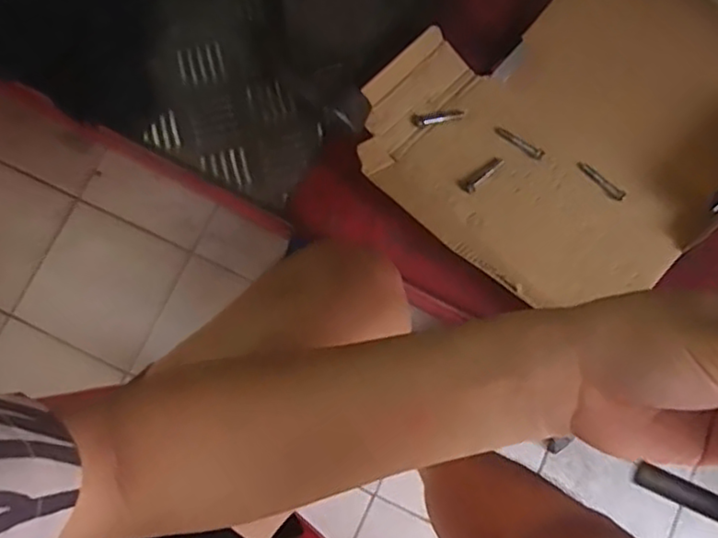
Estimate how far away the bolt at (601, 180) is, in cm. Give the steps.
Opposite edges: (576, 164), (623, 199)
Real size ~ 4.7 cm
Size in the image = sqrt((623 - 576)**2 + (199 - 164)**2) = 59 px
Focal length ~ 670 px
Distance from the camera = focal length * real size / size in the image = 670 * 4.7 / 59 = 53.4 cm
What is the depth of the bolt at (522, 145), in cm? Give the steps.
Opposite edges: (494, 130), (543, 157)
Real size ~ 4.5 cm
Size in the image = sqrt((543 - 494)**2 + (157 - 130)**2) = 56 px
Distance from the camera = focal length * real size / size in the image = 670 * 4.5 / 56 = 53.8 cm
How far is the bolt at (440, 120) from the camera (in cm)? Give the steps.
Opposite edges: (410, 121), (464, 115)
Real size ~ 4.4 cm
Size in the image = sqrt((464 - 410)**2 + (121 - 115)**2) = 54 px
Distance from the camera = focal length * real size / size in the image = 670 * 4.4 / 54 = 54.6 cm
